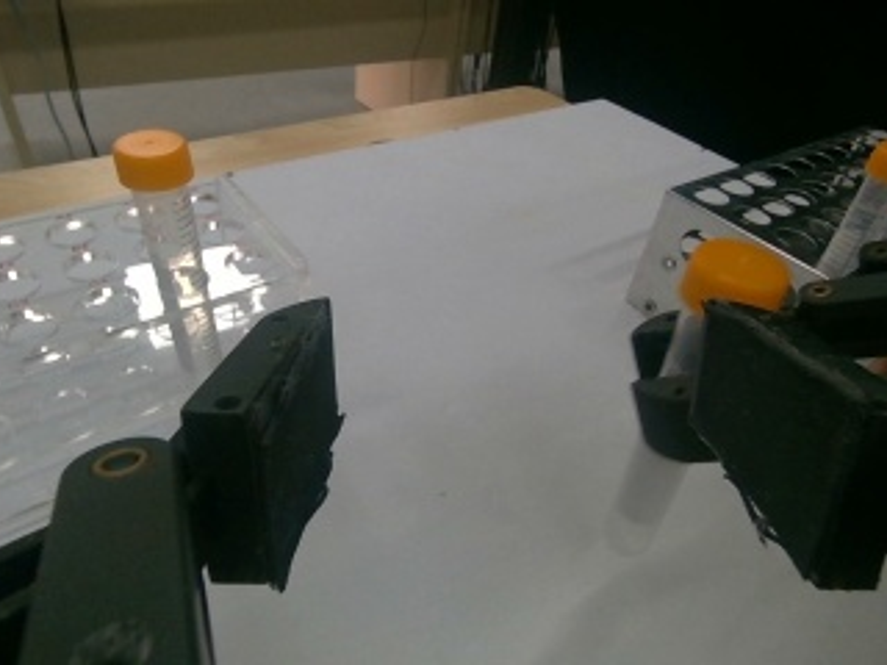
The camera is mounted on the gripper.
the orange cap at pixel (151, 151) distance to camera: 17.5 centimetres
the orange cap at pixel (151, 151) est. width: 2.0 centimetres
